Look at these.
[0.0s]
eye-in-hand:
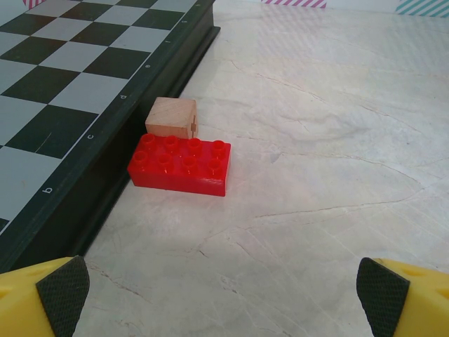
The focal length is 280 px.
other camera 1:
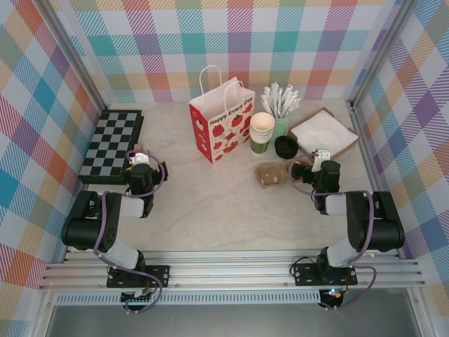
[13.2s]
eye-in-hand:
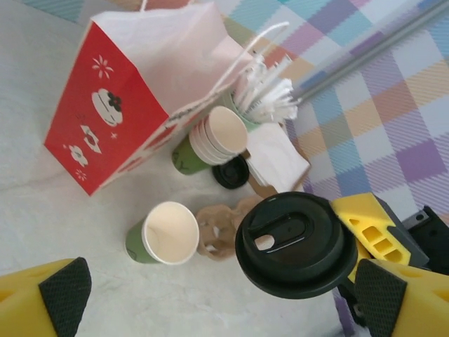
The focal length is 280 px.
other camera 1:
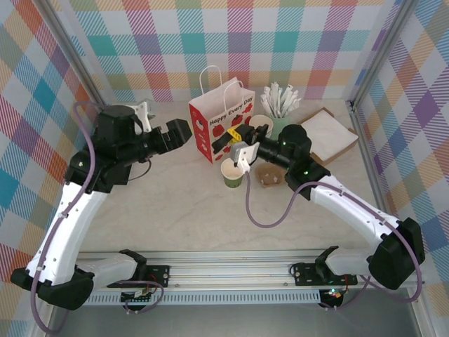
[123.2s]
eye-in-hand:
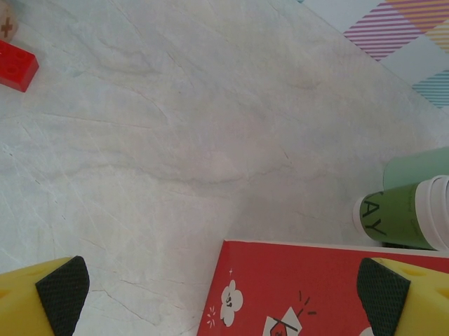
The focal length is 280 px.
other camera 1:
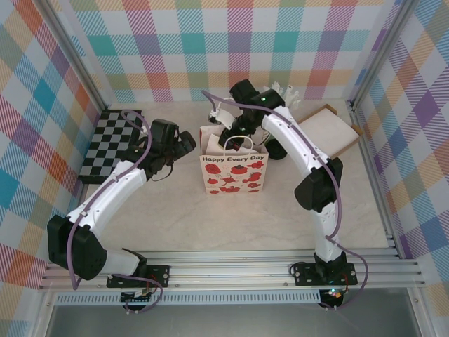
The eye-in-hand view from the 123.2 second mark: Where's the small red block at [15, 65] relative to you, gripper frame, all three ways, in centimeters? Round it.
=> 18 centimeters to the left, then 5 centimeters up, then 19 centimeters forward
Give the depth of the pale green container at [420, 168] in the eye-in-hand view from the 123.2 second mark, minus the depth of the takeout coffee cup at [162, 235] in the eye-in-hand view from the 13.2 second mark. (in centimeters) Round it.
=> -8 centimeters
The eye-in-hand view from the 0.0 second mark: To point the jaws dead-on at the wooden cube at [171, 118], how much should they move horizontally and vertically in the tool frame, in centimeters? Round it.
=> 3 centimeters to the left, then 2 centimeters up
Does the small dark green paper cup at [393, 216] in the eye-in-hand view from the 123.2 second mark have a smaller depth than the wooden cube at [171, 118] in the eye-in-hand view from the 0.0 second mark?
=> no
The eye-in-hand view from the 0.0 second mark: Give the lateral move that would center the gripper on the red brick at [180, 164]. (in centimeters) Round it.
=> 3 centimeters to the left
